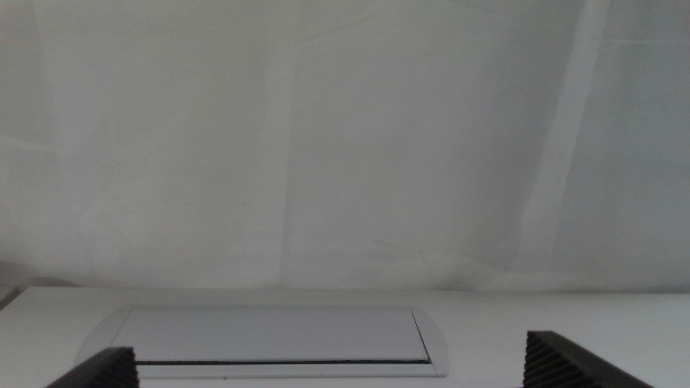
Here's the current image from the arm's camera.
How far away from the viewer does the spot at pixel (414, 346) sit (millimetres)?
466 millimetres
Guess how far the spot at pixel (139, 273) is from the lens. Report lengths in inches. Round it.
22 inches
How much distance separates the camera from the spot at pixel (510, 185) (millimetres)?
558 millimetres
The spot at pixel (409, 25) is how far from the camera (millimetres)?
476 millimetres
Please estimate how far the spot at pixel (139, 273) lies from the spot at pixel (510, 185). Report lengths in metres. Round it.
0.44 metres
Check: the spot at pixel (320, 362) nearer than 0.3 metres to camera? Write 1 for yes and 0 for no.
0
